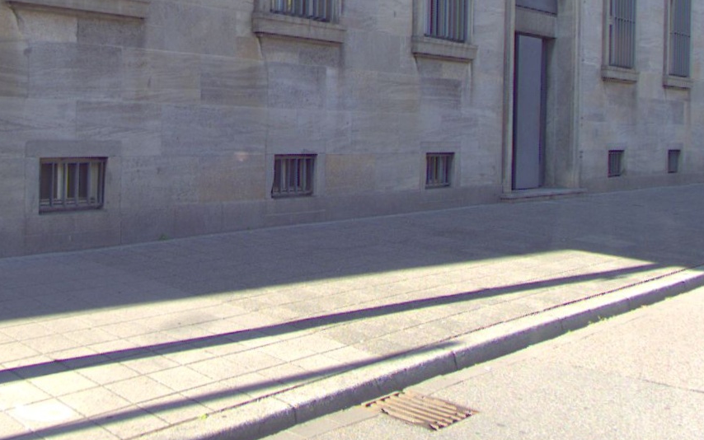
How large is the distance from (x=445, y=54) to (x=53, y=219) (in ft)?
24.0

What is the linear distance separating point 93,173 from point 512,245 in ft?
15.8

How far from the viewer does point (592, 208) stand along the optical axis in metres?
14.0

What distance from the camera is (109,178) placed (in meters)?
8.13

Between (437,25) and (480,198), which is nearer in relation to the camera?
(437,25)

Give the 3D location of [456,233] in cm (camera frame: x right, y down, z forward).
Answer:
(119, 14, 1043)

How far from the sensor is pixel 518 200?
14453 mm

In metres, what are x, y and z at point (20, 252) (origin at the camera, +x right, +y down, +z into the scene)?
(-3.07, 0.32, 7.27)

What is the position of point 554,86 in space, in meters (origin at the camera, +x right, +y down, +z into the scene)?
(3.75, -2.48, 16.68)

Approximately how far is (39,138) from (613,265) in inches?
232

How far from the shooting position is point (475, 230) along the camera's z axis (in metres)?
10.9

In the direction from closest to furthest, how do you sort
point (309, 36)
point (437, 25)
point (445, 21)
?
point (309, 36) < point (437, 25) < point (445, 21)

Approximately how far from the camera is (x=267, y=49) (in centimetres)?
984

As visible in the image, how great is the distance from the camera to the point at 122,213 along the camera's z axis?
8274 mm

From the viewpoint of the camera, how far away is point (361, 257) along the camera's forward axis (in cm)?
843

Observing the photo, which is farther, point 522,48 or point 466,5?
point 522,48

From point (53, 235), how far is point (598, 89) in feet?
41.3

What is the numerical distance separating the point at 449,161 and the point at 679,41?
9.54m

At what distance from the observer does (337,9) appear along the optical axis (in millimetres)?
10752

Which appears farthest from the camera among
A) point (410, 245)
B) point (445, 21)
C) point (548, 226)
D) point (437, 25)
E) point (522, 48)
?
point (522, 48)

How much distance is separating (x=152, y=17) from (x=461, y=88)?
20.4ft

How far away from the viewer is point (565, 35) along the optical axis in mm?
16532

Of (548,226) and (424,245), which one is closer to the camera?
(424,245)
